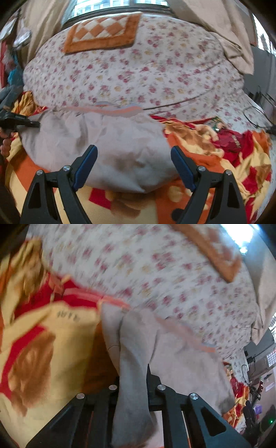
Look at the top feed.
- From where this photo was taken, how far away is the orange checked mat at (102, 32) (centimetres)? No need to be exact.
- About 37 centimetres.
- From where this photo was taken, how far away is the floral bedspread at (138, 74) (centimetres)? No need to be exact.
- About 42 centimetres.
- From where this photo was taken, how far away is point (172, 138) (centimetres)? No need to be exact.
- About 26 centimetres.
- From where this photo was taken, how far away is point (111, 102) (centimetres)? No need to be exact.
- About 42 centimetres.
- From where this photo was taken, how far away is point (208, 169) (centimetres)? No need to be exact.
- About 19 centimetres.
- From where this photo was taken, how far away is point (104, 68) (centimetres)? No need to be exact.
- About 43 centimetres.
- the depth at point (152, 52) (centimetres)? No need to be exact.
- It's 40 centimetres away.
